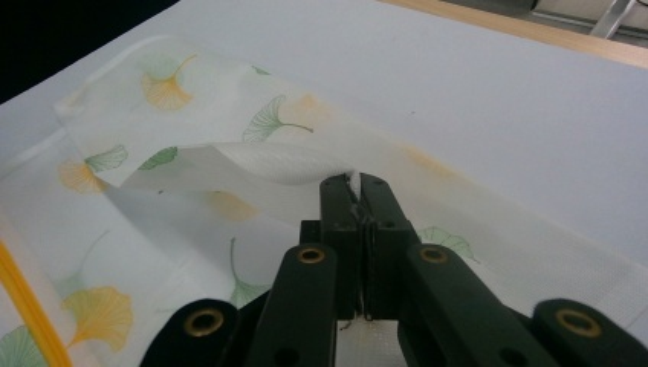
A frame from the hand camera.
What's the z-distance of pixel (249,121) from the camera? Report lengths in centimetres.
Approximately 27.1 centimetres.

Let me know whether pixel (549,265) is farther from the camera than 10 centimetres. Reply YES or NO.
YES.

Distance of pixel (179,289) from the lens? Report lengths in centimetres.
Approximately 19.4 centimetres.

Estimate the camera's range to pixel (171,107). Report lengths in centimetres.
Approximately 29.4 centimetres.

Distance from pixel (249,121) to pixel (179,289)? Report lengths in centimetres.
Approximately 13.9 centimetres.

